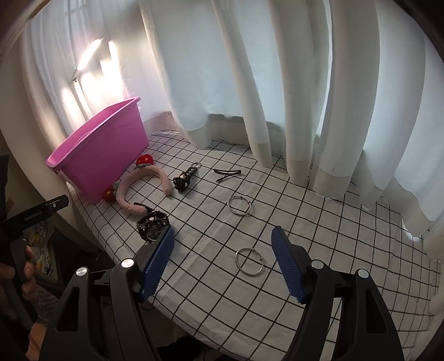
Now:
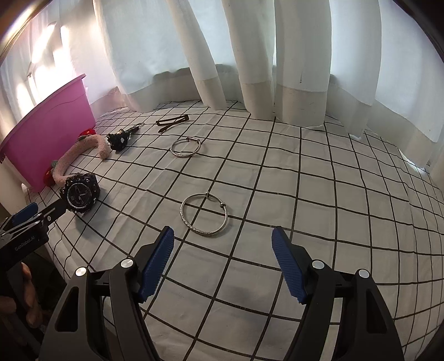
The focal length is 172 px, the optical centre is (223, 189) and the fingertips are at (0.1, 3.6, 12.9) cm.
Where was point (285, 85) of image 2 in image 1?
[321, 168]
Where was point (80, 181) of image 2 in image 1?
[159, 224]
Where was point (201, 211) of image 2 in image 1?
[248, 260]
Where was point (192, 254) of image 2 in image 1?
[239, 285]
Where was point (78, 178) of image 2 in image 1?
[157, 221]
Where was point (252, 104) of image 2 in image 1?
[292, 175]
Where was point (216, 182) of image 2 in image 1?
[259, 241]
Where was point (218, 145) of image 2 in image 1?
[263, 208]
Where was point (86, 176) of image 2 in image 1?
[162, 218]
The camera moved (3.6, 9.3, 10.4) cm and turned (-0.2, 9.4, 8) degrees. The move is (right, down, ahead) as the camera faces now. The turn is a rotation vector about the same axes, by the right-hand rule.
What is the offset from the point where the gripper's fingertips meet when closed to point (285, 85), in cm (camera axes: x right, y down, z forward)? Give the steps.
Match in image 1: (321, 168)
Lens distortion: too large to triangulate
Estimated depth ~ 21.2 cm
Right of the camera ~ 9.5 cm
Down from the camera ~ -15.9 cm
Offset = (right, down, depth) - fingertips = (9.5, -15.9, 21.2) - (0.1, 3.6, 12.9) = (9.4, -19.5, 8.3) cm
Between the fingers? no
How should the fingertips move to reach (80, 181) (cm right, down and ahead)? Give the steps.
Match in image 1: (159, 224)
Lens distortion: too large to triangulate
Estimated depth ~ 16.8 cm
Right of the camera ~ -18.9 cm
Down from the camera ~ -1.1 cm
Offset = (right, down, depth) - fingertips = (-18.9, -1.1, 16.8) - (0.1, 3.6, 12.9) = (-19.0, -4.7, 3.9) cm
Between the fingers? no
